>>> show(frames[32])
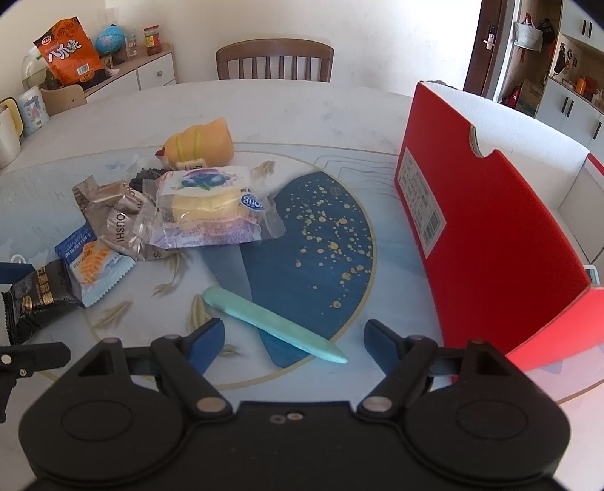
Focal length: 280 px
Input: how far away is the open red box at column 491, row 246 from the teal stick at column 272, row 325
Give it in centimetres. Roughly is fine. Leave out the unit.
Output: 13
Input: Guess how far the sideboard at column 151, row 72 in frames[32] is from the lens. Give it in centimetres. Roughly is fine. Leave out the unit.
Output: 79
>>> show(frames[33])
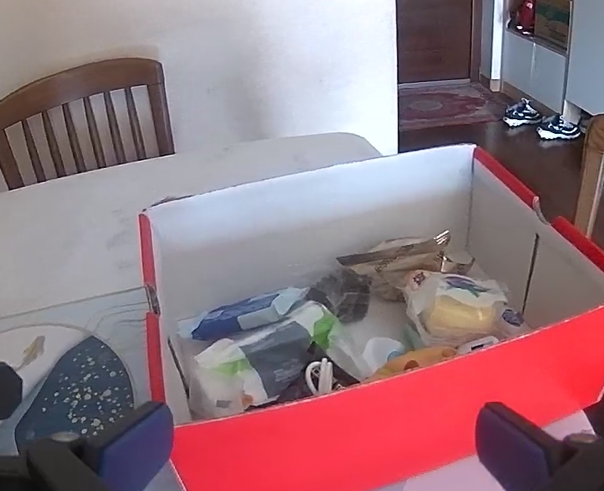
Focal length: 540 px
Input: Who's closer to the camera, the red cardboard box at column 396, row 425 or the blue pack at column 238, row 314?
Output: red cardboard box
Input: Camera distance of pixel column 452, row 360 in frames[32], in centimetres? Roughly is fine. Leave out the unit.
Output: 8
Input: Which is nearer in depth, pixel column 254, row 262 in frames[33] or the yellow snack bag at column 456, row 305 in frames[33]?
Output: yellow snack bag at column 456, row 305 in frames[33]
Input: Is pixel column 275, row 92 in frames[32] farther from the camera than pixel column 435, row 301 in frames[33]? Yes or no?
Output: yes
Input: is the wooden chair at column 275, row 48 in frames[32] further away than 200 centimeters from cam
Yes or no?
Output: no
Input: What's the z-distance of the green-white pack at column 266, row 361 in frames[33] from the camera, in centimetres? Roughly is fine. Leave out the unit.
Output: 35
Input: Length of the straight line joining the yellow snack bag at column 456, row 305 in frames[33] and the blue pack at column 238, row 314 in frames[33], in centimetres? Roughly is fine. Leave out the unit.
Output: 15
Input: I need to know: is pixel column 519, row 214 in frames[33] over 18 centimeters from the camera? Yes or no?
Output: yes
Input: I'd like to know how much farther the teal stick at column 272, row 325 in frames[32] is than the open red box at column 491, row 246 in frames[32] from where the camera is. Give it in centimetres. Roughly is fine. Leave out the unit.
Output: 4
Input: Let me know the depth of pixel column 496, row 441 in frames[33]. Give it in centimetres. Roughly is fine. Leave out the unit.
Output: 11
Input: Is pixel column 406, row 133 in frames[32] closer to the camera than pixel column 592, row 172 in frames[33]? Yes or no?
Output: yes
